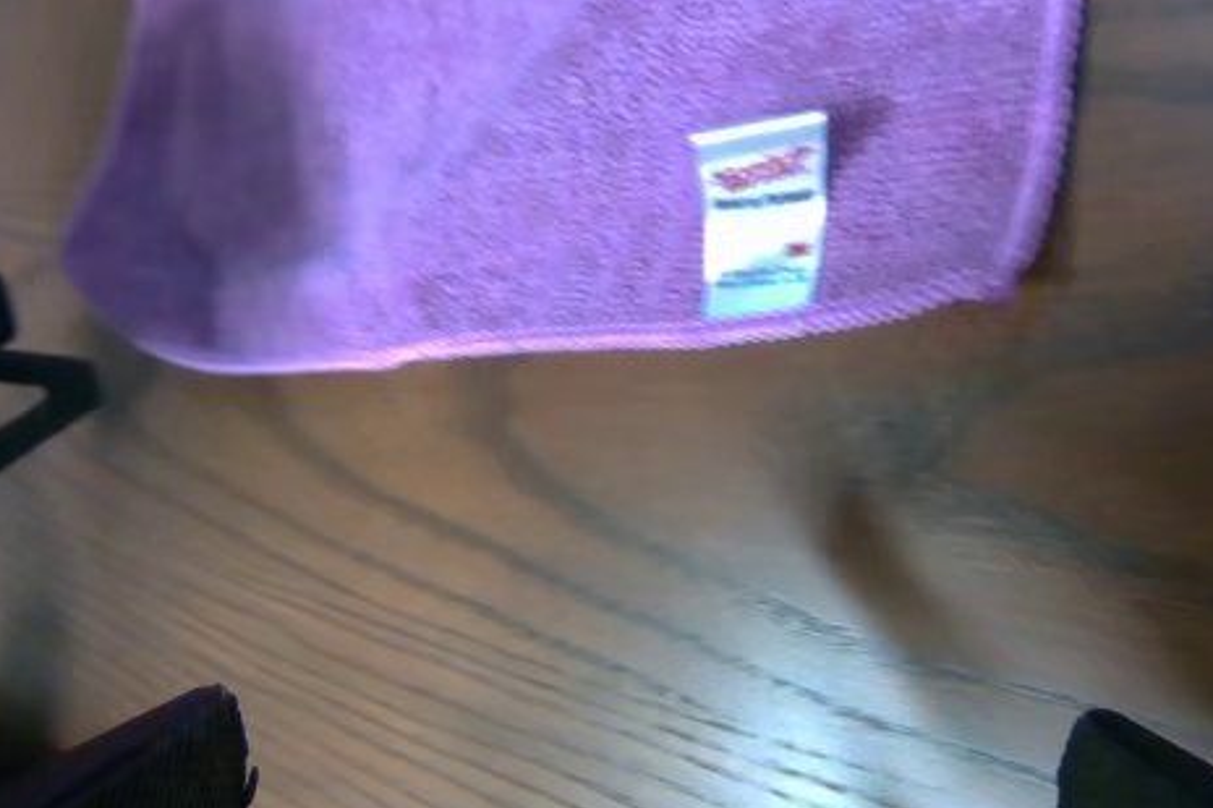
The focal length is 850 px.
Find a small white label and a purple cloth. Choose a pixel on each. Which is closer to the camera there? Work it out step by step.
Small white label: pixel (759, 158), depth ≈ 14.1 cm
Purple cloth: pixel (393, 184), depth ≈ 20.1 cm
Compare the depths: 14.1 < 20.1
Closer: small white label
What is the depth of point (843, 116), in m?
0.140
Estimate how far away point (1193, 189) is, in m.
0.115
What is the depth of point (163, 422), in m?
0.269
